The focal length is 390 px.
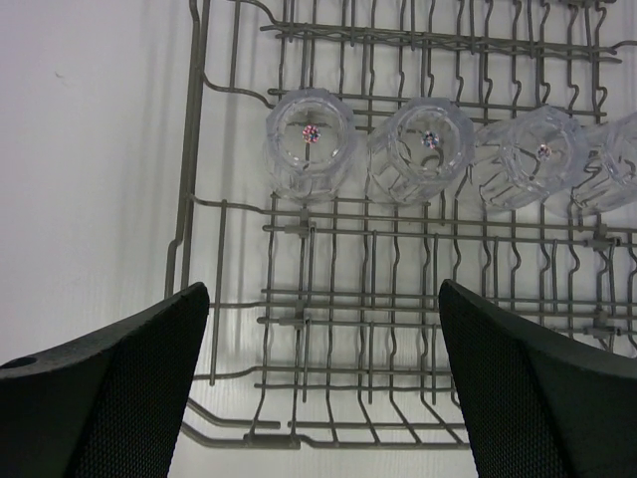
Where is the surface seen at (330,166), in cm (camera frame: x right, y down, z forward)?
(0.5, -5.3, 28.2)

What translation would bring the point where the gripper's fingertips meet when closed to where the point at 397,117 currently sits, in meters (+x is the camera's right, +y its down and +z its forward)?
(0.055, -0.108, 0.133)

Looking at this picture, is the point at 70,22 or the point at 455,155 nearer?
the point at 455,155

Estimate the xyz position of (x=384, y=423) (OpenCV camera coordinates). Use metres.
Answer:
(0.054, 0.164, 0.346)

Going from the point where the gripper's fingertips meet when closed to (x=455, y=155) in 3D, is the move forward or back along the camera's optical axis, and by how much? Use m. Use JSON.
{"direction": "forward", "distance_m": 0.134}

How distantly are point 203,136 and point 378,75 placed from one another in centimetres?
18.0

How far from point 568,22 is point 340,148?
306 millimetres

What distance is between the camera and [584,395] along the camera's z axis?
0.063 metres

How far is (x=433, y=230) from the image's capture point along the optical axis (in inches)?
14.64

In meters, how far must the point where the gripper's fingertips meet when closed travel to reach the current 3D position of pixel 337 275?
0.214

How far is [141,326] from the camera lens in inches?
3.93

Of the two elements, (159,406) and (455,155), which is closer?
(159,406)

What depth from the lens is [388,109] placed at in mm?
378

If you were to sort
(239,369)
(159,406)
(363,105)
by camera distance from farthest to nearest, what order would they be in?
(363,105) > (239,369) > (159,406)

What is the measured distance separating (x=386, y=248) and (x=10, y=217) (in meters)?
0.350

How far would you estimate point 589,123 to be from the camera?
0.386 m

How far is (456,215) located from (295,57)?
0.717ft

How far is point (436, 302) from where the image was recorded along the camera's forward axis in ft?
1.194

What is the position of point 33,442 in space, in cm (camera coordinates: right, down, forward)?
(-4.8, 3.4, 6.4)

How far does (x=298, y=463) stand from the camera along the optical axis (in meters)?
0.352

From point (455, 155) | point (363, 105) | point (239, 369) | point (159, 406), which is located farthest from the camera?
point (363, 105)

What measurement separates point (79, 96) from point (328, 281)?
29.5 centimetres

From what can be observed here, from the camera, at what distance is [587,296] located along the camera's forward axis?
14.71 inches

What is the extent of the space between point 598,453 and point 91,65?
0.455 m

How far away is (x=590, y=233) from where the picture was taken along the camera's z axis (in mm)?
380

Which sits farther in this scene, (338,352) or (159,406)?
(338,352)

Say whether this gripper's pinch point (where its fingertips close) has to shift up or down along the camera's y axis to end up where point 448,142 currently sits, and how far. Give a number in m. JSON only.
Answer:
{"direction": "up", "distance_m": 0.089}
